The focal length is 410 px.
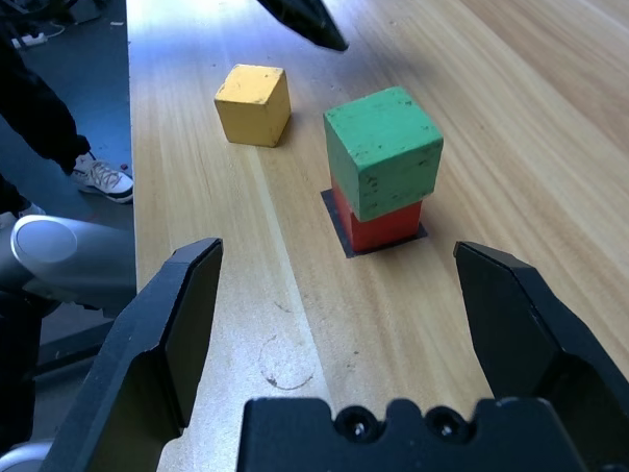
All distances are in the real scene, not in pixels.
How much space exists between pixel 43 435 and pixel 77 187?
812mm

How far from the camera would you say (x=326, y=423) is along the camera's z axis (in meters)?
0.058

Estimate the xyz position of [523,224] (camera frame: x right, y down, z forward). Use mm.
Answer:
(119, -7, 236)

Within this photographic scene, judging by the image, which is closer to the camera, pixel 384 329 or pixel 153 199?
pixel 384 329

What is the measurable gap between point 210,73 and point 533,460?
38.0cm

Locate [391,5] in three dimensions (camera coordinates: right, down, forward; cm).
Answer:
(7.3, -22.1, 39.3)

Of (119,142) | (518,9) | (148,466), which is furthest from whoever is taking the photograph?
(119,142)

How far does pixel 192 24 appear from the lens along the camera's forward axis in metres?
0.422

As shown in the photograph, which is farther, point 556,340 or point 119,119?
point 119,119

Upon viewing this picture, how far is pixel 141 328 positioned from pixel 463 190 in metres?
0.222

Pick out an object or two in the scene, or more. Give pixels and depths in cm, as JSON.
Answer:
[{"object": "green block", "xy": [385, 151], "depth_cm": 17.4}, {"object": "red block", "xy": [379, 226], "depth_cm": 22.6}]

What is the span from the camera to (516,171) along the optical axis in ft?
0.853

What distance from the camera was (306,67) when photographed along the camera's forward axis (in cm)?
35.5

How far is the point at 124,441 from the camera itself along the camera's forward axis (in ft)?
0.229

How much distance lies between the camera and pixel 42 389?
95.4cm

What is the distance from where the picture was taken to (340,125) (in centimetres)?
18.7

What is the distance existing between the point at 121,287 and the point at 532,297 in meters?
0.436

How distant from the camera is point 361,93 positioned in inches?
12.81
